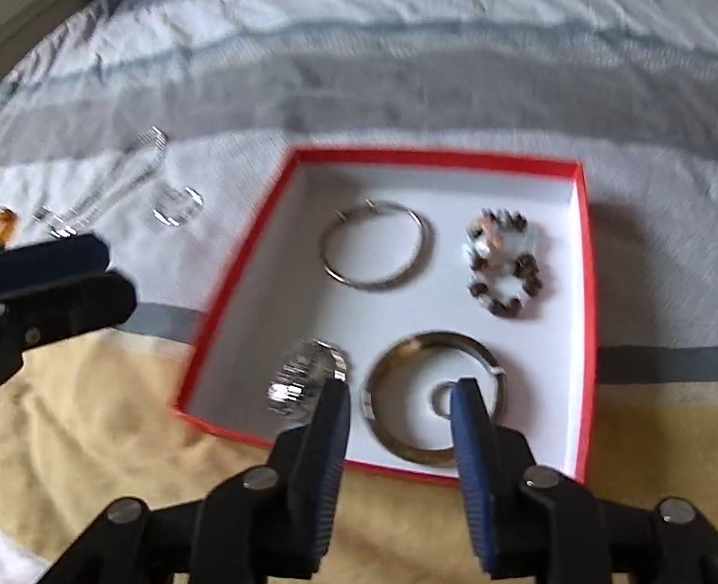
Point [277, 98] and point [43, 517]: which one is nearer to the camera?
Point [43, 517]
Work out which of point [170, 340] and point [626, 499] is closer to the camera.
Point [626, 499]
Need depth of point [342, 303] from the camera. In centimeters, please.
27.8 cm
Which is the more faraway one, point [229, 215] or point [526, 218]?
Point [229, 215]
